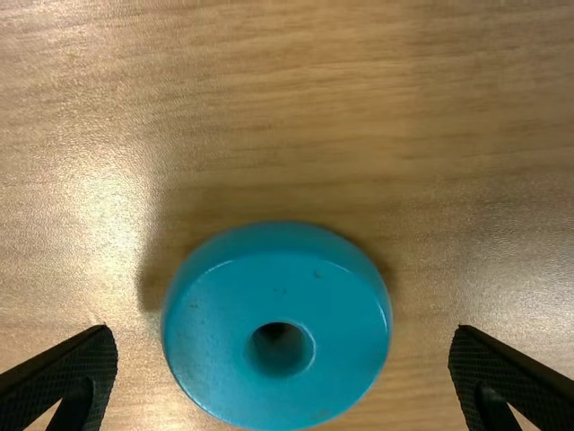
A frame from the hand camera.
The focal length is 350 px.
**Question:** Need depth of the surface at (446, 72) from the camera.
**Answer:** 8.9 centimeters

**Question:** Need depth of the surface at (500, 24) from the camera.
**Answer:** 8.6 centimeters

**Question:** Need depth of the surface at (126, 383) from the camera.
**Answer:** 11.8 centimeters

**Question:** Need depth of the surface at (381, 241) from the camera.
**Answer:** 10.3 centimeters

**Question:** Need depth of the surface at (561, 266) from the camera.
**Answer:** 10.8 centimeters

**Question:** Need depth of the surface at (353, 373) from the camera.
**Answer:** 9.4 centimeters

